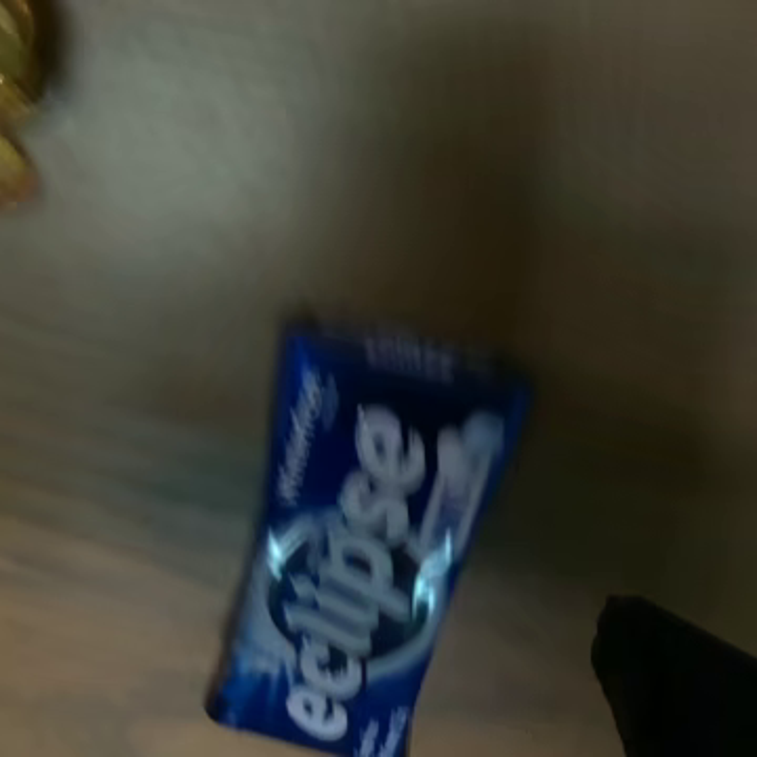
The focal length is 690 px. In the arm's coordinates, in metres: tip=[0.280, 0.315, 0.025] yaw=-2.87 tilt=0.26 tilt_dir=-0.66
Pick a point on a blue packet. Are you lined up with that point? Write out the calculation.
Blue packet: pixel (369, 551)
Where the gripper would land: (306, 521)
Gap right in the picture ≈ 0.011 m
Gap up in the picture ≈ -0.005 m
Picture right, in the arm's axes = (cos(yaw), sin(yaw)) = (cos(-2.87), sin(-2.87)) = (-0.963, -0.268)
Picture up, in the arm's axes = (-sin(yaw), cos(yaw)) = (0.268, -0.963)
Move = gap right * picture right + gap up * picture up = 0.011 * (-0.963, -0.268) + (-0.005) * (0.268, -0.963) = (-0.012, 0.002) m
Goal = tip + move = (0.280, 0.315) + (-0.012, 0.002) = (0.268, 0.317) m
Length of the move = sqrt((-0.012)^2 + 0.002^2) = 0.012 m
Lined up (within 0.02 m)? 0.012 < 0.02, so yes
